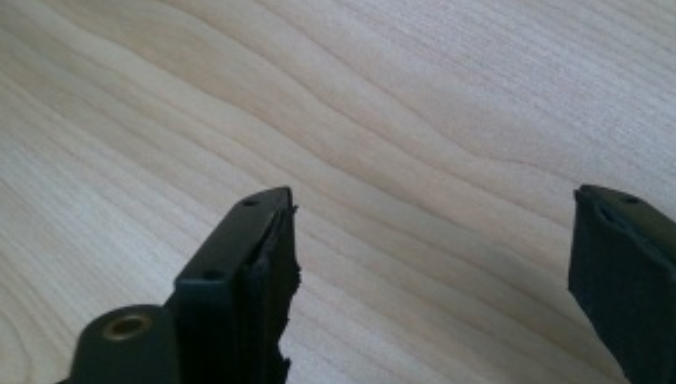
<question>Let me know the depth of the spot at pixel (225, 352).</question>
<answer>68 mm</answer>
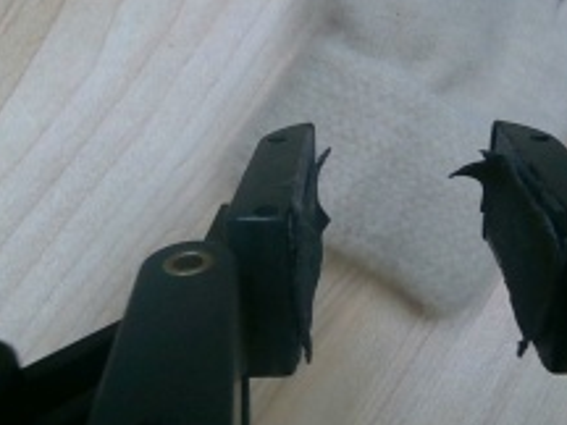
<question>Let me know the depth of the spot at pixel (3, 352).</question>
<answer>66 mm</answer>
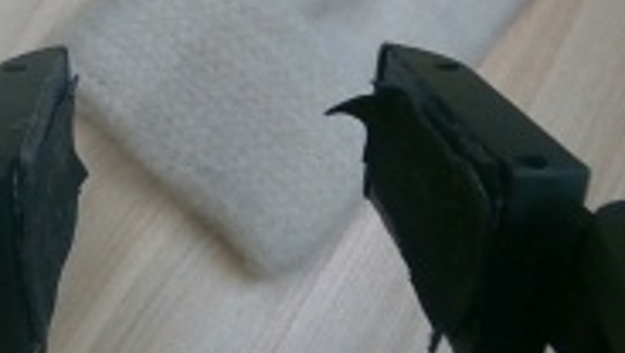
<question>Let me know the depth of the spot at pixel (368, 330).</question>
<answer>184 mm</answer>
